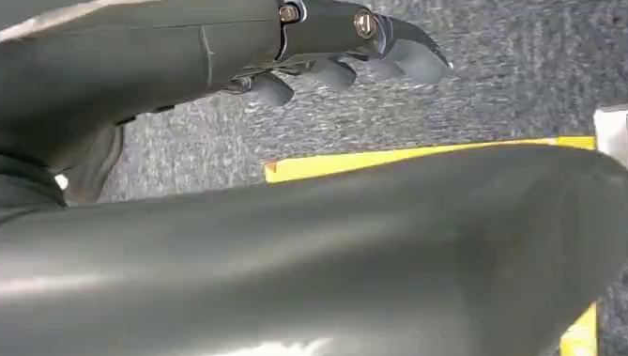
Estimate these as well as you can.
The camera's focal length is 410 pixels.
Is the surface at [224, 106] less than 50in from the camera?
yes

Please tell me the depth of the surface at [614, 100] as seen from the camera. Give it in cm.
about 50.0cm

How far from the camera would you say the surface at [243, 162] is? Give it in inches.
about 32.3in

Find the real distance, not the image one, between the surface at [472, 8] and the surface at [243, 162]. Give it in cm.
about 49.4cm

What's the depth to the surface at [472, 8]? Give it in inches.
about 22.8in

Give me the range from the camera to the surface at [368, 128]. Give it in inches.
about 26.7in

